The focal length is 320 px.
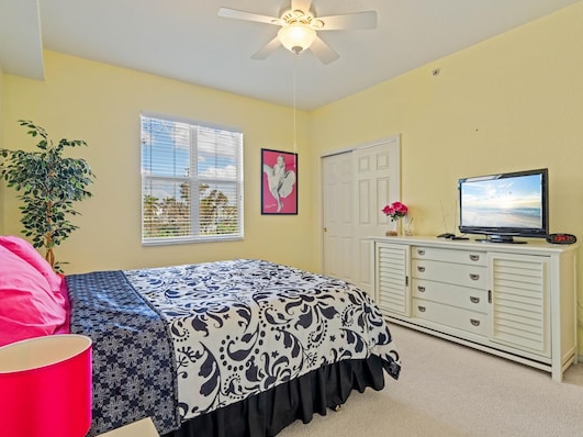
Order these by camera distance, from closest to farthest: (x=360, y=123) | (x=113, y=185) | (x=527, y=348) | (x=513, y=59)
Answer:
(x=527, y=348), (x=513, y=59), (x=113, y=185), (x=360, y=123)

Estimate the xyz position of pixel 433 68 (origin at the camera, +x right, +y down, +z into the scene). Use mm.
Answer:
(1523, -1613, 3363)

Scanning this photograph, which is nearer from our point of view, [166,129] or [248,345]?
[248,345]

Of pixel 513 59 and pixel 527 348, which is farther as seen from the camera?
pixel 513 59

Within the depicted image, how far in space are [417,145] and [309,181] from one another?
190cm

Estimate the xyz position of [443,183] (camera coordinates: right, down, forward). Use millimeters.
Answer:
(1609, -368, 3337)

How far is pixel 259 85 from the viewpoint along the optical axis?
3961 mm

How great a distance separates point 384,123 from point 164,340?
3.52 m

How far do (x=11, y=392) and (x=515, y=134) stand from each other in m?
3.51

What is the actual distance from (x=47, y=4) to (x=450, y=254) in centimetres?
387

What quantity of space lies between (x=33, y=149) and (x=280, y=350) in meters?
3.17

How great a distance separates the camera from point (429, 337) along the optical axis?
9.70 feet

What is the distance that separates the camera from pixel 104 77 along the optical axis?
11.2 feet

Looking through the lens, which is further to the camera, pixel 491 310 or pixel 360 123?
pixel 360 123

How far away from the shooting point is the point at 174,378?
1360 millimetres

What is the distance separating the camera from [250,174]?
447cm

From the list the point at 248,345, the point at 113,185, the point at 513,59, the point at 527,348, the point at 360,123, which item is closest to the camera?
the point at 248,345

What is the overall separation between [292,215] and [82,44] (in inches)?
125

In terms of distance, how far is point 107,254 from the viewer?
11.3 ft

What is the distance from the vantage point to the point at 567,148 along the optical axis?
250 centimetres

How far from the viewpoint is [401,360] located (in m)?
2.52

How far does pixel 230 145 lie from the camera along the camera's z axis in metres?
4.33

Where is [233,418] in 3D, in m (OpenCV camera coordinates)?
(-0.29, 0.99, 1.57)
